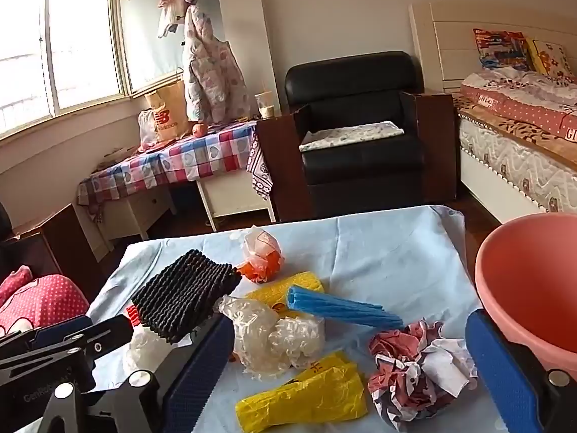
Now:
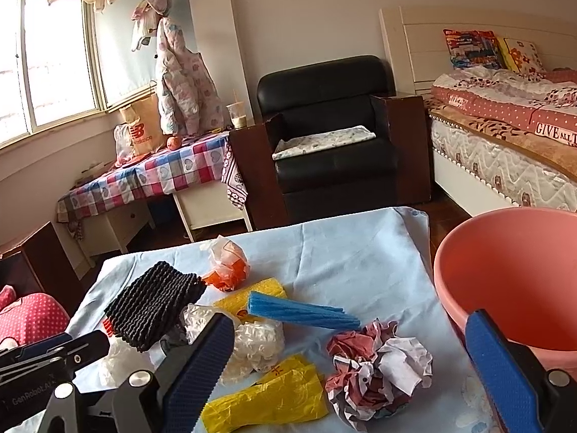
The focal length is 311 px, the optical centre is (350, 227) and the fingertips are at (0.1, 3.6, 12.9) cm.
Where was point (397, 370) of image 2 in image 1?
[442, 371]
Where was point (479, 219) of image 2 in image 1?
[516, 222]
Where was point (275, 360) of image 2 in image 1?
[316, 357]
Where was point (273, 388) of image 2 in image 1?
[314, 386]
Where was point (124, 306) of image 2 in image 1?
[153, 295]
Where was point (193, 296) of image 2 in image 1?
[229, 287]
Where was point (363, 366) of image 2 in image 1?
[410, 366]
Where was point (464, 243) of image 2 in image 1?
[502, 246]
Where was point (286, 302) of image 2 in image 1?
[327, 297]
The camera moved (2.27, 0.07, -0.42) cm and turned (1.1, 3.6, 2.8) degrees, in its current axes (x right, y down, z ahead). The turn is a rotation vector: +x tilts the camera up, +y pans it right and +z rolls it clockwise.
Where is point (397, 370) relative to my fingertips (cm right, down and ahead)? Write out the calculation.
Same point in image 1: (442, 371)
Lens distortion: too large to triangulate
Estimated depth ~ 18.1 cm
Right of the camera ~ 3.0 cm
Down from the camera ~ 9.1 cm
Offset = (right, down, depth) - fingertips = (3.0, 9.1, 18.1) - (0.1, 3.6, 12.9) = (2.9, 5.5, 5.2) cm
Is that point where the fingertips would close? no
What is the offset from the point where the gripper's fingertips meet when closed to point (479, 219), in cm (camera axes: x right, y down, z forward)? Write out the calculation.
Same point in image 1: (516, 222)
Lens distortion: too large to triangulate
Estimated depth ~ 32.9 cm
Right of the camera ~ 14.5 cm
Down from the camera ~ -1.0 cm
Offset = (right, down, depth) - fingertips = (14.5, -1.0, 32.9) - (0.1, 3.6, 12.9) = (14.4, -4.6, 20.0) cm
Is that point where the fingertips would close? no
